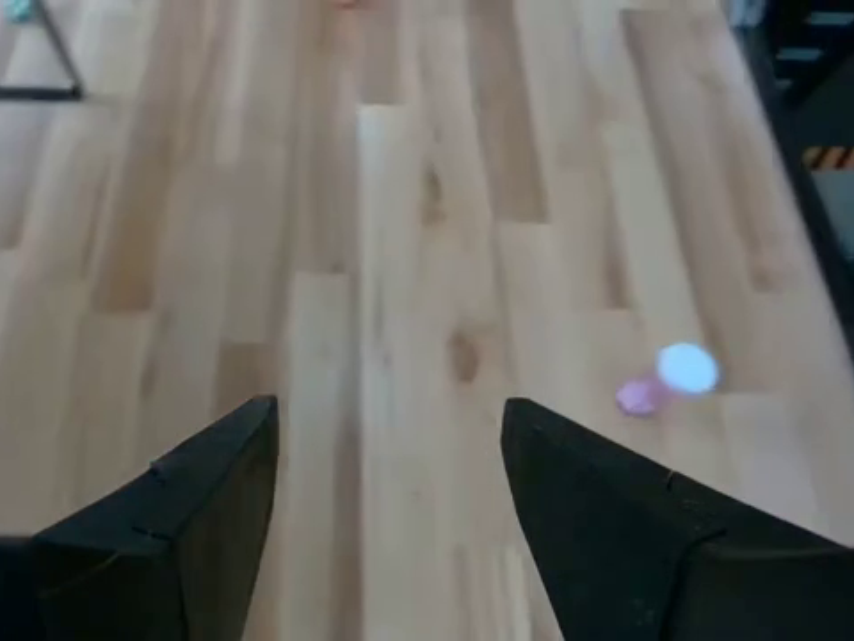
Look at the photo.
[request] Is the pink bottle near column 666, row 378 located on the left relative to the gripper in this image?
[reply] no
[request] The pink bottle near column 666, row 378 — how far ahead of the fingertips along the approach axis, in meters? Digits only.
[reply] 0.176
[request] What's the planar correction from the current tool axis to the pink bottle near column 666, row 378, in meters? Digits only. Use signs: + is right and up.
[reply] 0.154, -0.072
